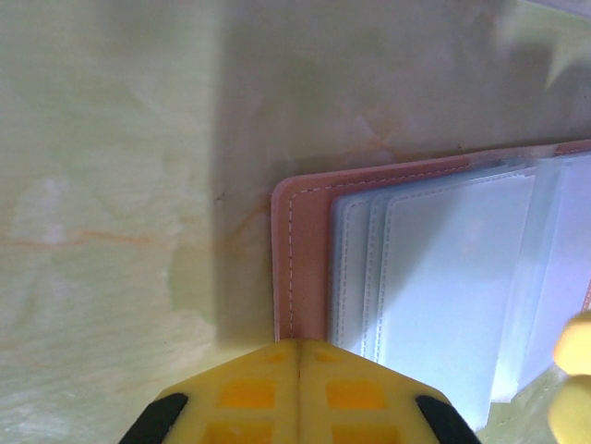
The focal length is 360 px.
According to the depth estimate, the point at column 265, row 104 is 2.9 inches from the camera.
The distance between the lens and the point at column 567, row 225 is 5.0 inches.
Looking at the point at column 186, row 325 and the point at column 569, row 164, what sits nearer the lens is the point at column 186, row 325.
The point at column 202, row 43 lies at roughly 2.5 inches from the camera.
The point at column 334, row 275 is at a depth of 3.4 inches.
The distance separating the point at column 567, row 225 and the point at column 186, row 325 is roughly 5.2 inches.
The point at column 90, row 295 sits 2.7 inches from the camera.
